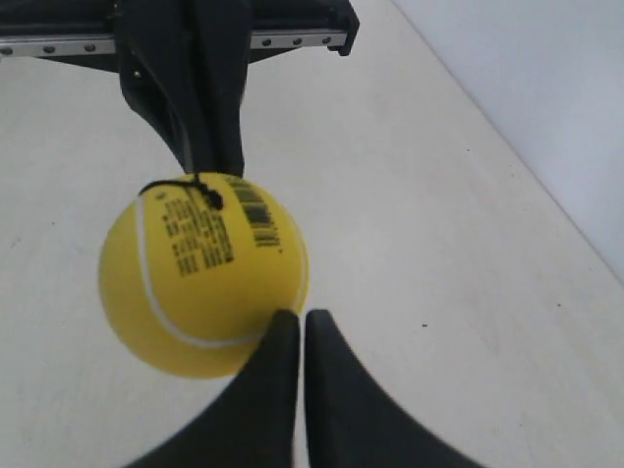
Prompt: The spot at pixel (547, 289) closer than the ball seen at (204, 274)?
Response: No.

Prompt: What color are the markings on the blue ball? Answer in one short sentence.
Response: The ball is yellow, not blue, and it has dark markings and a white line.

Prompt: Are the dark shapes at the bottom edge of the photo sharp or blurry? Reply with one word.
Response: Blurry

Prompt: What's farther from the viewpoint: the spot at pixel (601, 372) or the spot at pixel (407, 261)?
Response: The spot at pixel (407, 261).

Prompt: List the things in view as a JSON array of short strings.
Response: ["yellow ball with a white line and dark markings", "black gripper parts", "pale flat surface"]

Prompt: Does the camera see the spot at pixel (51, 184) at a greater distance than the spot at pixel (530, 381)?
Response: Yes.

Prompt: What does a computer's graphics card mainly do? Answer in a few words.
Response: Renders images for display

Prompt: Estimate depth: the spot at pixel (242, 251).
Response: 11.0 centimeters.

